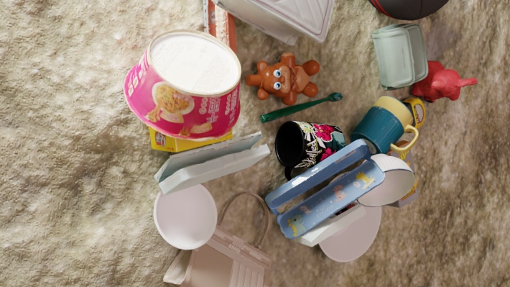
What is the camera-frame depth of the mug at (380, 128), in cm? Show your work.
Opposite edges: (365, 114), (415, 142)
True size across the line of sight ≈ 11.3 cm
Size in pixels = √((415 - 365)² + (142 - 114)²) = 57 px
Focal length ≈ 660 px
Depth = focal length · true size / size in pixels = 660 · 11.3 / 57 = 130.8 cm
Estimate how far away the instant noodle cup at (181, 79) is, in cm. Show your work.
Opposite edges: (123, 87), (239, 87)
True size across the line of sight ≈ 17.1 cm
Size in pixels = 239 - 123 = 116 px
Depth = focal length · true size / size in pixels = 660 · 17.1 / 116 = 97.3 cm
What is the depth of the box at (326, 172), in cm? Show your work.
Opposite edges: (276, 223), (375, 163)
True size across the line of sight ≈ 20.3 cm
Size in pixels = √((375 - 276)² + (223 - 163)²) = 116 px
Depth = focal length · true size / size in pixels = 660 · 20.3 / 116 = 115.5 cm
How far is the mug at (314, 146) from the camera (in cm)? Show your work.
Opposite edges: (278, 161), (338, 127)
True size across the line of sight ≈ 12.5 cm
Size in pixels = √((338 - 278)² + (161 - 127)²) = 69 px
Depth = focal length · true size / size in pixels = 660 · 12.5 / 69 = 119.6 cm
